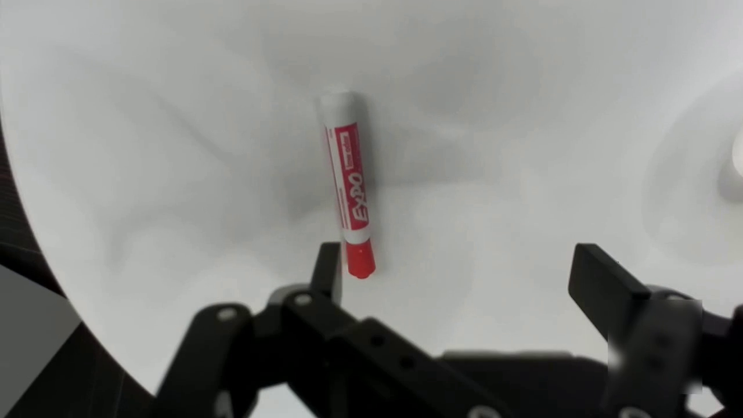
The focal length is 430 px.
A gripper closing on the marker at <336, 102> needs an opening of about 18 millimetres.
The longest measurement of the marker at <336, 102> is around 120 millimetres.
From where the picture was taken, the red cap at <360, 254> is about 278 millimetres away.
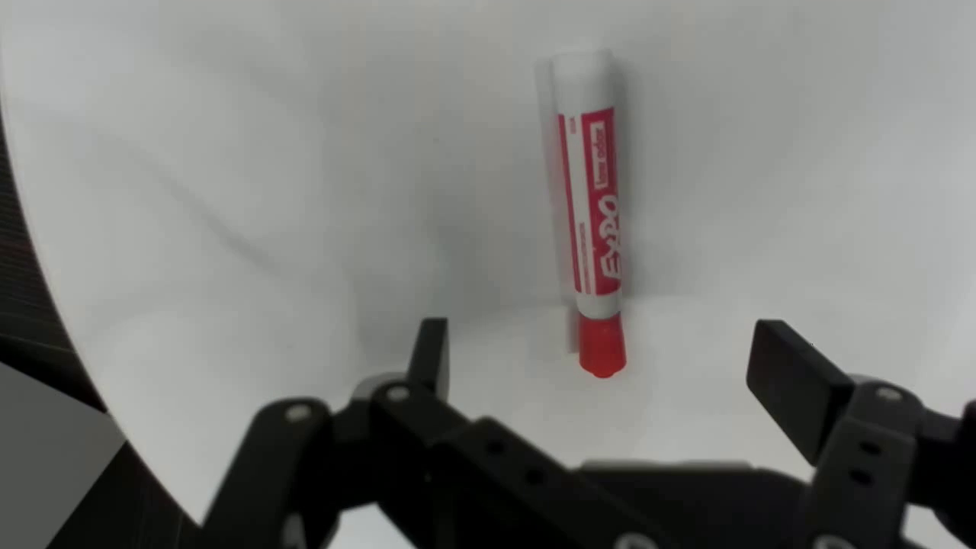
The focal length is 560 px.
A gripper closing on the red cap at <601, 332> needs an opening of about 18 millimetres.
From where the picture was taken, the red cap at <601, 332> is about 217 millimetres away.
